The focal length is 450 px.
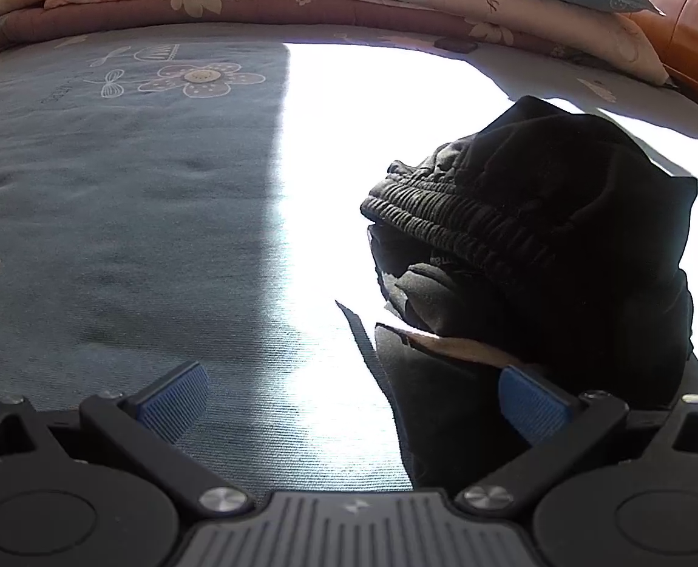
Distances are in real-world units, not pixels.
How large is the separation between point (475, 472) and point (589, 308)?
3.34 inches

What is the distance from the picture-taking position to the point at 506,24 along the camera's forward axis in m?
0.924

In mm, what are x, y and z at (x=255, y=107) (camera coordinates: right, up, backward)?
(-105, 195, -470)

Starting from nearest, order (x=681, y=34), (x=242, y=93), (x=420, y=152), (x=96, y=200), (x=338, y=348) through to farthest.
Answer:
(x=338, y=348) → (x=96, y=200) → (x=420, y=152) → (x=242, y=93) → (x=681, y=34)

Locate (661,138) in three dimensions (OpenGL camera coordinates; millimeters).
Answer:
(516, 232, -587)

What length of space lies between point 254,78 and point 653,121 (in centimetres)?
70.4

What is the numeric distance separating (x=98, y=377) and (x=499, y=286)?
0.201 metres

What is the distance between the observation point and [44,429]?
7.2 centimetres

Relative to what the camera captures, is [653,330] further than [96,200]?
No

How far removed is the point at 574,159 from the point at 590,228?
37mm

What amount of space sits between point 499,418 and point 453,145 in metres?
0.154

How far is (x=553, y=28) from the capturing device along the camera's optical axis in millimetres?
915

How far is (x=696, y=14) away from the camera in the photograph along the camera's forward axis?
88.0cm

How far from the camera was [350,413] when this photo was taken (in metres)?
0.208

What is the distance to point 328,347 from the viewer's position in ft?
0.774

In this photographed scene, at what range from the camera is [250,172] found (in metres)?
0.357

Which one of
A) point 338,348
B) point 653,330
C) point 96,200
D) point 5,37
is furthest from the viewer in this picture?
point 5,37

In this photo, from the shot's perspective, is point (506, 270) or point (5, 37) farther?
point (5, 37)

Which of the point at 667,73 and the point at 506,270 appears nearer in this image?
the point at 506,270

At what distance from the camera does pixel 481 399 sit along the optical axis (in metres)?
0.183

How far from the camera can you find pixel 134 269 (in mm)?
264

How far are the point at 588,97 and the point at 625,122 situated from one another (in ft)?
0.358

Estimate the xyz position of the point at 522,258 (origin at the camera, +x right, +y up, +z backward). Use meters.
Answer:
(0.074, 0.010, -0.183)
